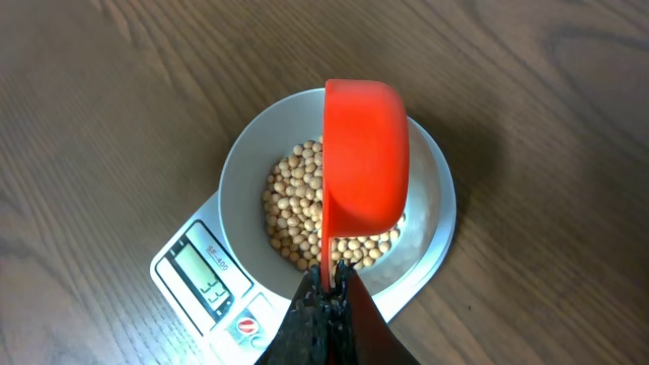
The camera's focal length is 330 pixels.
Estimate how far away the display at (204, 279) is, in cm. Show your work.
True size ≈ 5.1 cm
Edge pixels: (181, 249), (222, 302)
Apparent size = √((222 − 181)² + (302 − 249)²) = 67 px
Distance from the camera = focal length × true size ÷ apparent size = 330 × 5.1 ÷ 67 = 25.1 cm
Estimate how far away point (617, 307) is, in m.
0.213
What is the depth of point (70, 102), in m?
0.324
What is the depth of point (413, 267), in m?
0.159
